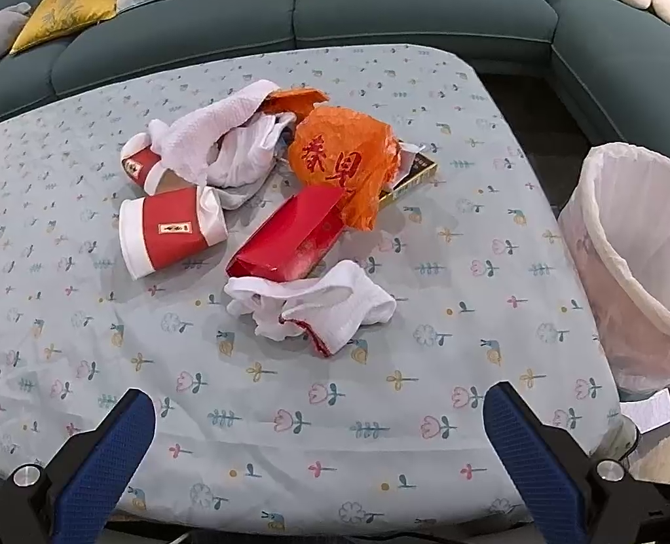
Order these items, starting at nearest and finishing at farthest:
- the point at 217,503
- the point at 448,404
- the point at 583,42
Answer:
the point at 217,503 < the point at 448,404 < the point at 583,42

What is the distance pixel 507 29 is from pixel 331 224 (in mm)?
878

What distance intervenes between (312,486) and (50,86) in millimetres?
1194

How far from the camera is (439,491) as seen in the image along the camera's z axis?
22.0 cm

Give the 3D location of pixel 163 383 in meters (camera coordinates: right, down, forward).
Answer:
(-0.125, 0.082, 0.268)

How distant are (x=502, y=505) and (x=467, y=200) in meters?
0.255

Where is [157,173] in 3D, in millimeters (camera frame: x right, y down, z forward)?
(-163, -91, 338)

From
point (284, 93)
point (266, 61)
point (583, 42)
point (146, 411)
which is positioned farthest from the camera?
point (583, 42)

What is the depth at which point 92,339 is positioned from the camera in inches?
11.39

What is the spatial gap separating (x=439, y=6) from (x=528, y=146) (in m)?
0.474

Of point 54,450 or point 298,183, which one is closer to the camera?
point 54,450

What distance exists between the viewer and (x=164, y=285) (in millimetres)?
315

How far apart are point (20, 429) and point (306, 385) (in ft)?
0.816

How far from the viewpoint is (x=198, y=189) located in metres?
0.337

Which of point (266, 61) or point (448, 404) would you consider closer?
point (448, 404)

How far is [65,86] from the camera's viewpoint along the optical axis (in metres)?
0.843

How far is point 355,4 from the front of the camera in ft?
2.650

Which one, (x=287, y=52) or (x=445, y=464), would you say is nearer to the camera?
(x=445, y=464)

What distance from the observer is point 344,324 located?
273 mm

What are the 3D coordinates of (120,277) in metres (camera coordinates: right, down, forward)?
(-0.190, 0.005, 0.323)

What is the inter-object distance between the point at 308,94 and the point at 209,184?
132 millimetres

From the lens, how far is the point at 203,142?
342 millimetres

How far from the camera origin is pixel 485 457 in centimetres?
22.9
